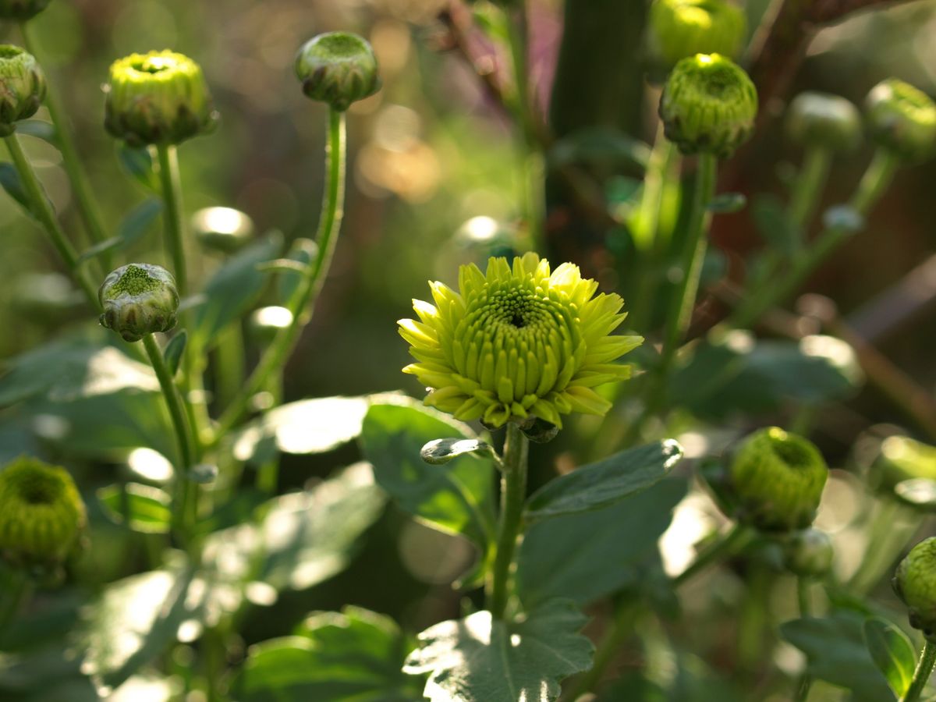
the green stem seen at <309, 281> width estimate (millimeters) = 3
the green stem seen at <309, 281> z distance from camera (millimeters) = 254
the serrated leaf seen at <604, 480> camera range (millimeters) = 224
